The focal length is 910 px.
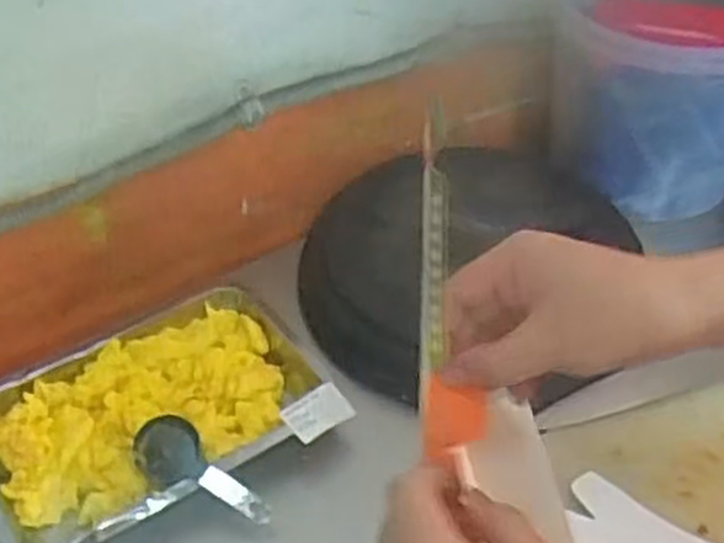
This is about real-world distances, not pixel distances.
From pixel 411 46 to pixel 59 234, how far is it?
1.393 ft

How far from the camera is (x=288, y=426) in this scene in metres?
0.794

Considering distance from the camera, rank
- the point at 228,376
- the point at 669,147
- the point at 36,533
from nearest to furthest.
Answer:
the point at 36,533 < the point at 228,376 < the point at 669,147

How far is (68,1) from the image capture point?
770 millimetres

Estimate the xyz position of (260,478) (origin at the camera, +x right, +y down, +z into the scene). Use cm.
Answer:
(-9.1, 18.5, 82.0)

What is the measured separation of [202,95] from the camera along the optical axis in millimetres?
884

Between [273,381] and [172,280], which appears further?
[172,280]

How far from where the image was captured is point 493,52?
1.009m

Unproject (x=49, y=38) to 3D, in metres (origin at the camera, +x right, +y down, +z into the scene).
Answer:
(-0.273, -0.204, 0.784)

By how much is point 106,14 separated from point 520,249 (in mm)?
493

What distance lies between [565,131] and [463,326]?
2.118 ft

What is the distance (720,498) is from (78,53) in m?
0.672

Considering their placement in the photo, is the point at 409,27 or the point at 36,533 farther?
the point at 409,27

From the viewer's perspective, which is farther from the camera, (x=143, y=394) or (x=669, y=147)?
(x=669, y=147)

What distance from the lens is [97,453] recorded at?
765 mm

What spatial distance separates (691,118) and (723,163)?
7.0 centimetres

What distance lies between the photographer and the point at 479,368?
467 mm

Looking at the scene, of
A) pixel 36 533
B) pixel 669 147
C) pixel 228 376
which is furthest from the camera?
pixel 669 147

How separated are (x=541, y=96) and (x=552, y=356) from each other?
2.223 feet

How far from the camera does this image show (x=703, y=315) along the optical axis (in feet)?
1.499

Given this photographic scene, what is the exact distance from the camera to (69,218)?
0.927 metres

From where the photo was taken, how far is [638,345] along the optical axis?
462 millimetres

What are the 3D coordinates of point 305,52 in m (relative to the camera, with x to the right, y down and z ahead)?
(-0.058, -0.229, 0.936)
